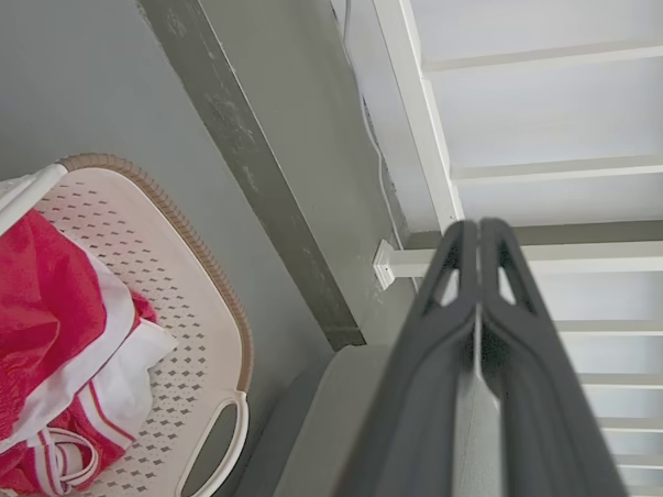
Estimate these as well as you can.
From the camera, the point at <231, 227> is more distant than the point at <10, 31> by 0.262m.
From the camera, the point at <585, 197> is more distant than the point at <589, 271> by 0.183m.
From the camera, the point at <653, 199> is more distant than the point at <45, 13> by 0.467m.
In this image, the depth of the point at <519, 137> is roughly 1.027m.
